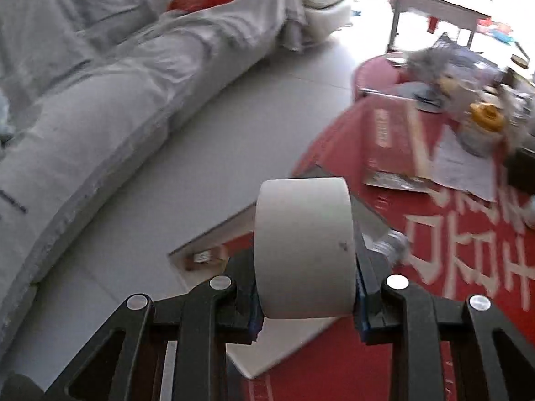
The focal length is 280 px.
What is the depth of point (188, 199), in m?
0.98
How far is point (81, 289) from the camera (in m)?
0.65
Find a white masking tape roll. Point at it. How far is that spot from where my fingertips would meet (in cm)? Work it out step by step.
Where the fingertips would meet: at (306, 233), depth ≈ 13.1 cm
White masking tape roll: at (303, 231), depth ≈ 7.8 cm
Forward = object depth - fingertip depth = 7.8 - 13.1 = -5.3 cm
Right of the fingertips ≈ -0.1 cm
Down from the fingertips ≈ -1.4 cm
Total distance = sqrt(forward^2 + right^2 + down^2) = sqrt((-5.3)^2 + (-0.1)^2 + (-1.4)^2) = 5.5 cm
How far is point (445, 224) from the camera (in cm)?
43.1
